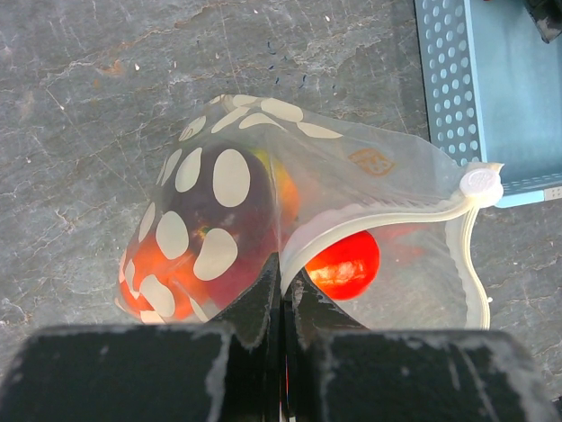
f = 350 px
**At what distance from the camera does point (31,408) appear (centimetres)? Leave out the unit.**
3.0

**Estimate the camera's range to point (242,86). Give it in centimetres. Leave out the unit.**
33.6

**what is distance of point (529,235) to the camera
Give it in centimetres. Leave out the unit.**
41.7

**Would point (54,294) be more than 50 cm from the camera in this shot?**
No

